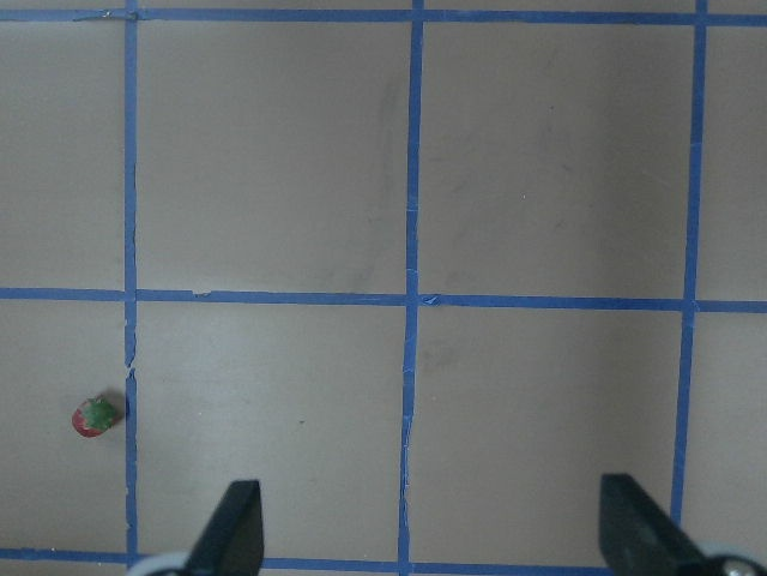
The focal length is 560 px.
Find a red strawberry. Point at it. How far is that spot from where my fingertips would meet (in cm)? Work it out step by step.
Where the fingertips would meet: pixel (427, 490), depth ≈ 16.0 cm
Red strawberry: pixel (97, 414), depth ≈ 46.3 cm
Forward = object depth - fingertip depth = 46.3 - 16.0 = 30.3 cm
Right of the fingertips ≈ -25.2 cm
Down from the fingertips ≈ 4.6 cm
Straight-line distance = √(forward² + right² + down²) = √(30.3² + (-25.2)² + 4.6²) = 39.7 cm
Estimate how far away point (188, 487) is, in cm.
49.3
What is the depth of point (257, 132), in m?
0.47
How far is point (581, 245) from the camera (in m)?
0.47
